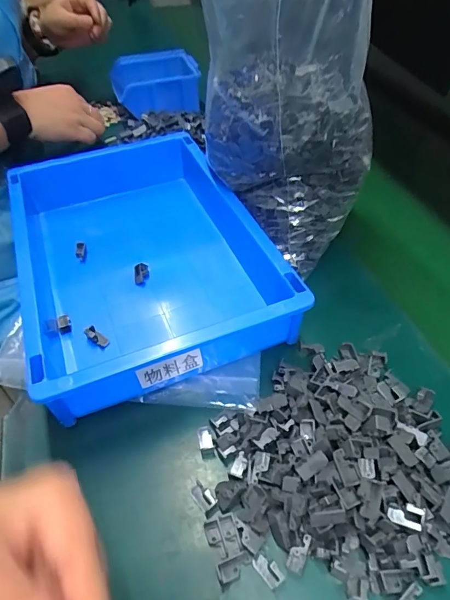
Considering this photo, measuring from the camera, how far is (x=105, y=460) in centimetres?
30.6

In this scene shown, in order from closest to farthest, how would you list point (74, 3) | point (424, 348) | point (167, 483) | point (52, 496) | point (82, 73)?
point (52, 496)
point (167, 483)
point (424, 348)
point (74, 3)
point (82, 73)

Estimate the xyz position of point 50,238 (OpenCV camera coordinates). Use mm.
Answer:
(-200, -70, 472)

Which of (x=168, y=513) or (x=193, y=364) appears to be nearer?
(x=168, y=513)

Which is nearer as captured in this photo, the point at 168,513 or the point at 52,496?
the point at 52,496

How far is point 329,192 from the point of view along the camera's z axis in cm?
39.2

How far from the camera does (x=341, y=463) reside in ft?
0.860

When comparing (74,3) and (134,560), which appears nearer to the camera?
(134,560)

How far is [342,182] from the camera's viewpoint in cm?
39.0

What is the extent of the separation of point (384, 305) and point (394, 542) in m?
0.210

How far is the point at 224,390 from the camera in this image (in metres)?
0.334

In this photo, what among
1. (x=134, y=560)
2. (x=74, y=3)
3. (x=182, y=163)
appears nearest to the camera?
(x=134, y=560)

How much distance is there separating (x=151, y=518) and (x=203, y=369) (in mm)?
113

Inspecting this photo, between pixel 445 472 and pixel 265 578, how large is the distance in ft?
0.448

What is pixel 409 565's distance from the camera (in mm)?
238

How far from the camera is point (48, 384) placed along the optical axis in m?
0.266

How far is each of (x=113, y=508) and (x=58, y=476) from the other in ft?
0.392

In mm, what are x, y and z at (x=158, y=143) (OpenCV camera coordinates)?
(-78, -185, 484)

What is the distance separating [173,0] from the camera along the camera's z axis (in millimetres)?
1189

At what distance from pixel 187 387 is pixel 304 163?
21.7 cm

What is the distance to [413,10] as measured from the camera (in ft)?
1.810

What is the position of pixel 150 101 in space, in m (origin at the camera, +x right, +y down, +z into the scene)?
(-0.117, -0.314, 0.649)

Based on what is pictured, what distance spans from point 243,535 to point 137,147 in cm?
40.8
